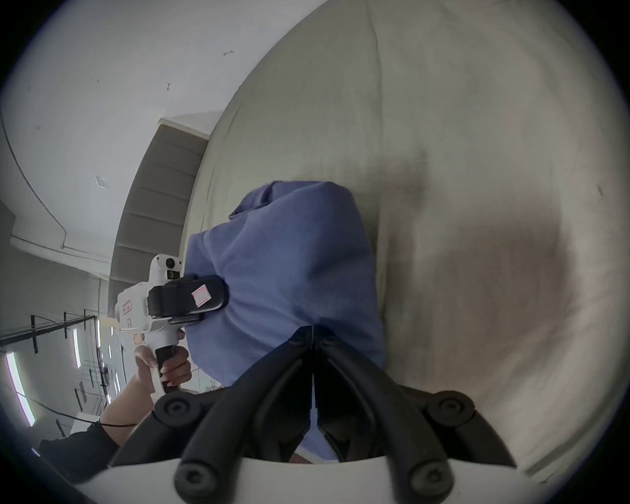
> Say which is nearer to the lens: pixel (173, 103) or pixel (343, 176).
pixel (343, 176)
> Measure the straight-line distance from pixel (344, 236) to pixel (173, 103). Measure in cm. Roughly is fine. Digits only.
135
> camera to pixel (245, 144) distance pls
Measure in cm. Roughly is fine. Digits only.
31
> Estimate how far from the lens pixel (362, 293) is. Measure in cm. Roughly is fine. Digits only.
11
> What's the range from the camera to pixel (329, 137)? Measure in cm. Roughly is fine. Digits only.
15
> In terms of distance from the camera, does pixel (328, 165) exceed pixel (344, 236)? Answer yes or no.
yes
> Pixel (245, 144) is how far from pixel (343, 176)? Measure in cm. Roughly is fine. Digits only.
27
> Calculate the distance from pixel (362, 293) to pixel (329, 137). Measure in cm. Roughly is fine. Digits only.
13
